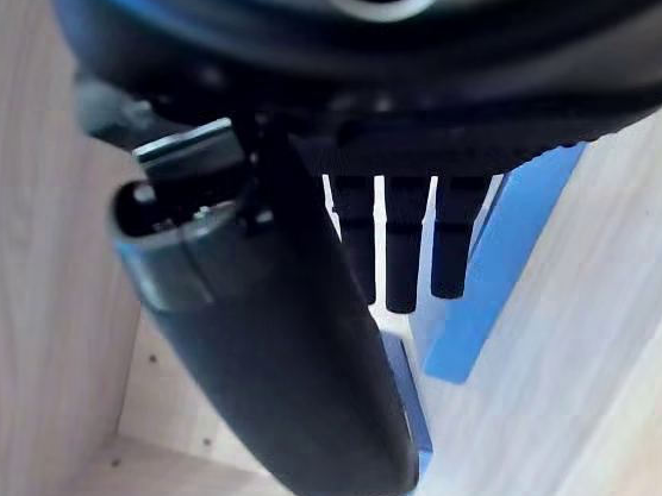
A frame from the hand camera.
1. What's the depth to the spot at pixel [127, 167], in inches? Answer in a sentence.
It's 17.1 inches away.
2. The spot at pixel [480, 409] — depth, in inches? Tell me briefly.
Roughly 9.8 inches from the viewpoint.
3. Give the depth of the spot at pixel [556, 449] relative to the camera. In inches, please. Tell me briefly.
6.7 inches, roughly.
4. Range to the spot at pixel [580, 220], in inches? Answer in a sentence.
The camera is 7.9 inches from the spot at pixel [580, 220].
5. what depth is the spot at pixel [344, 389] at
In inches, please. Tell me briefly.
2.6 inches.
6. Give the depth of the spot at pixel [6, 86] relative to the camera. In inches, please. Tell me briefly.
Roughly 10.9 inches.
